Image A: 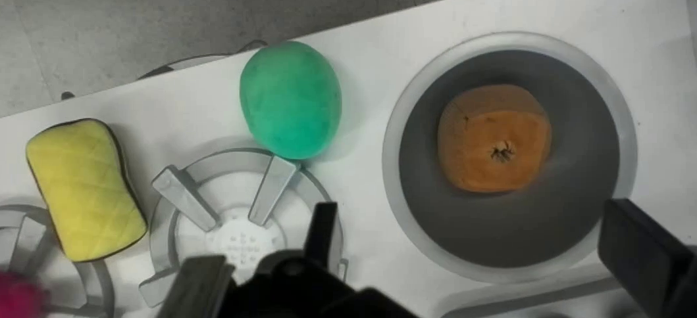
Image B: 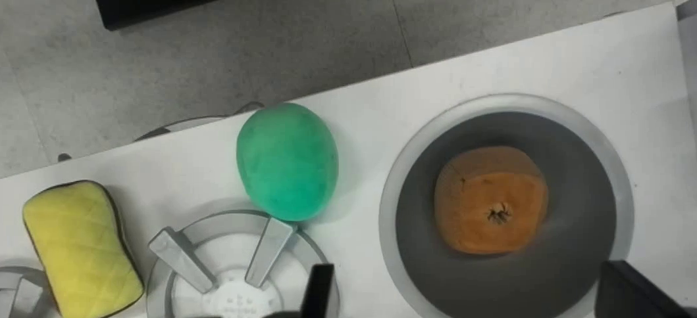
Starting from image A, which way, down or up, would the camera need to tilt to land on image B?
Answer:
up
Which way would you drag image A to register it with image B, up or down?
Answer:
down
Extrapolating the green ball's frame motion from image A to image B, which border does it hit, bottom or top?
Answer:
bottom
